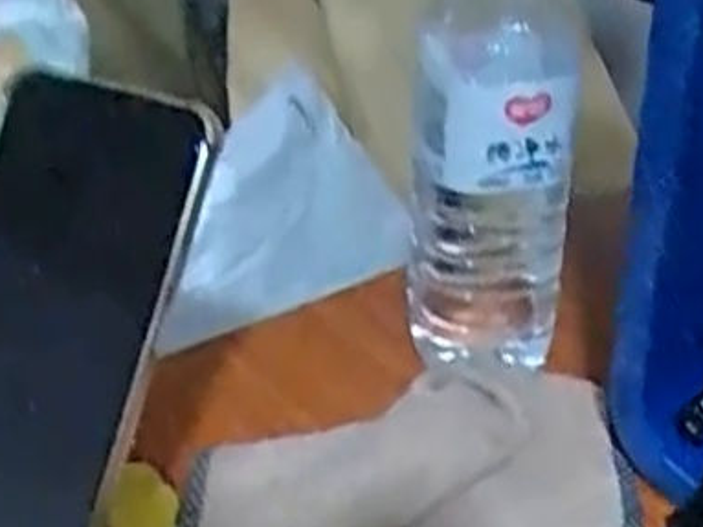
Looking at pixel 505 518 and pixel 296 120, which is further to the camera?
pixel 296 120

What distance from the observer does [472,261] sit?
0.544m

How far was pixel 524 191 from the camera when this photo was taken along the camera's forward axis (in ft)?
1.749

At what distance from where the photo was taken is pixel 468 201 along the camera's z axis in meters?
0.523

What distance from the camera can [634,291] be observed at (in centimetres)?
47.2

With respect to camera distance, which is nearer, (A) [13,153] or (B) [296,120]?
(A) [13,153]

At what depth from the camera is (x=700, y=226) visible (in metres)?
0.478

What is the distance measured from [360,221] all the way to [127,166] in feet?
1.913

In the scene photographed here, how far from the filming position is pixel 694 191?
18.43 inches

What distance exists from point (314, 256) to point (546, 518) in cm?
43.2

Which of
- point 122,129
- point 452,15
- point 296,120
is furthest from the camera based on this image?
point 296,120

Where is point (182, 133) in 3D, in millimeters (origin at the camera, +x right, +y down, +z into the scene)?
(-56, -43, 418)

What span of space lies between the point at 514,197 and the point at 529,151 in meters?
0.022

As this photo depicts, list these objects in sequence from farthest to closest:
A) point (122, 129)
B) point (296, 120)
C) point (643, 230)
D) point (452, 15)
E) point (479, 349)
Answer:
point (296, 120)
point (479, 349)
point (452, 15)
point (643, 230)
point (122, 129)

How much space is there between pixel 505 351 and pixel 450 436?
0.306 ft

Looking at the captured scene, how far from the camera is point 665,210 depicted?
463 mm

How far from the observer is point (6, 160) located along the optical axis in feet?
1.397

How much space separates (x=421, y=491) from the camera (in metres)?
0.484

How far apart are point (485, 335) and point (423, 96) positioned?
114 millimetres

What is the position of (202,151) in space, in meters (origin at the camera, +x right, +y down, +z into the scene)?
(-0.051, -0.039, 0.432)

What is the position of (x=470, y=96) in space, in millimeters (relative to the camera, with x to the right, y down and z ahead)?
(48, -68, 506)

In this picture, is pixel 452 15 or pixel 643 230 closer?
pixel 643 230

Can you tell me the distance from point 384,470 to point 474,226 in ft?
0.364
